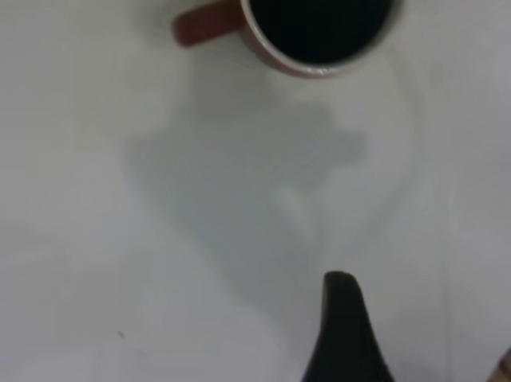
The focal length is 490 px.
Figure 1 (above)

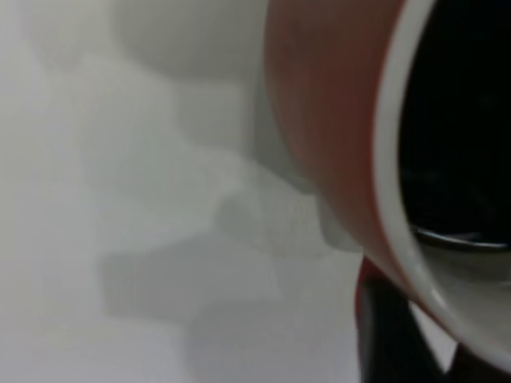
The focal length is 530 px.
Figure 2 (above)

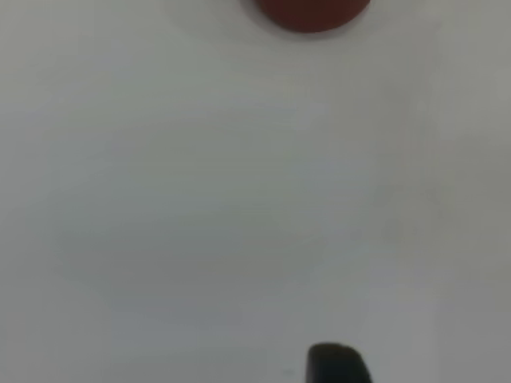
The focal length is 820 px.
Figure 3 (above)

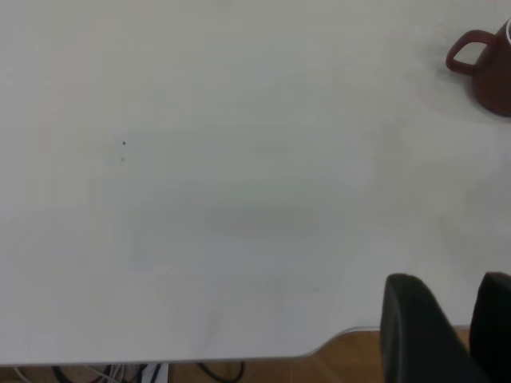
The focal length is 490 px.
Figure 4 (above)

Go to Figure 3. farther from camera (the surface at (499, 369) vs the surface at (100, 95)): the surface at (100, 95)
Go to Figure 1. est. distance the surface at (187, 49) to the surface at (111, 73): 0.055 metres
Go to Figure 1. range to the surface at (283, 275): 0.382 metres
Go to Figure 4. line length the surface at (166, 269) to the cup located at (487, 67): 0.408 metres
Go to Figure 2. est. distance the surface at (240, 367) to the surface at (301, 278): 0.047 metres
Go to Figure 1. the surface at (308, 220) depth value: 0.368 metres
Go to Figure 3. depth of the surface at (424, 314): 0.501 metres
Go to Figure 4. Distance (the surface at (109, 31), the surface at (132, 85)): 0.097 metres
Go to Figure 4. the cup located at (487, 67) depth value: 0.542 metres
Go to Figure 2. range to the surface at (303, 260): 0.192 metres
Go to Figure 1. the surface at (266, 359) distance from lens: 0.406 metres
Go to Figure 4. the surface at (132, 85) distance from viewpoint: 0.598 metres
